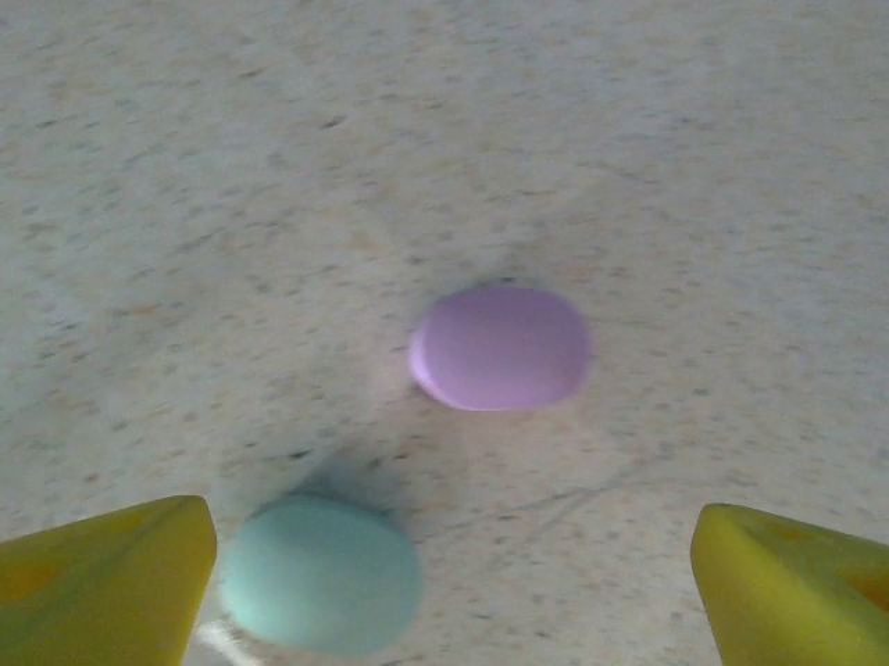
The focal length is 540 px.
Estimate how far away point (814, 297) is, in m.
0.234
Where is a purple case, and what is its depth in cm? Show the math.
Pixel: (500, 347)
Edges: (410, 348), (591, 348)
Apparent size = 591 - 410 = 181 px
Physical size: about 6.1 cm
Distance from the camera = focal length * physical size / apparent size = 540 * 6.1 / 181 = 18.2 cm
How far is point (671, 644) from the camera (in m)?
0.205
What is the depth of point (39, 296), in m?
0.172
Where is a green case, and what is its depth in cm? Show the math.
Pixel: (320, 573)
Edges: (227, 552), (418, 600)
Apparent size = sqrt((418 - 227)^2 + (600 - 552)^2) = 197 px
Physical size: about 5.8 cm
Distance from the camera = focal length * physical size / apparent size = 540 * 5.8 / 197 = 15.9 cm
